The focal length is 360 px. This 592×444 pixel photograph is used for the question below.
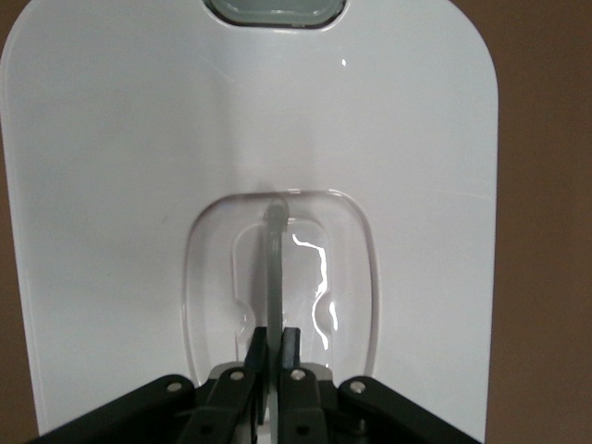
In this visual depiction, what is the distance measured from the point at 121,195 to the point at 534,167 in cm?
38.5

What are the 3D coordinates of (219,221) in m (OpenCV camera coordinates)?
(-0.036, -0.002, 0.165)

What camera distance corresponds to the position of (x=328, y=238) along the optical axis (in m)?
0.17

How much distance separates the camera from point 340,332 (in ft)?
0.61

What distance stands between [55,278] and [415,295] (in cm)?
17.4

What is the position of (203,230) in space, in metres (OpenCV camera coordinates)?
(-0.044, 0.002, 0.165)

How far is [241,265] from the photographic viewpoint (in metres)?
0.17

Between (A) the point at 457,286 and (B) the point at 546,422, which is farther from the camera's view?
(B) the point at 546,422

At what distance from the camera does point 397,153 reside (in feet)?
0.58

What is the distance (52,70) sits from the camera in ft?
0.48

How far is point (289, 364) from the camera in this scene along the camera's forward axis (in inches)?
5.05

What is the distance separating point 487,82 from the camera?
0.589 ft

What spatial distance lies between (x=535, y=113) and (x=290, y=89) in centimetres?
31.5

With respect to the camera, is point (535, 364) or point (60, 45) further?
point (535, 364)

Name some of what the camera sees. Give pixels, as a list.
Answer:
- clear handle [275, 268]

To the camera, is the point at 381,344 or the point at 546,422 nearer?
the point at 381,344

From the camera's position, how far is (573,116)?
0.37 meters

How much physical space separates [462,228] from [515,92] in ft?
0.81
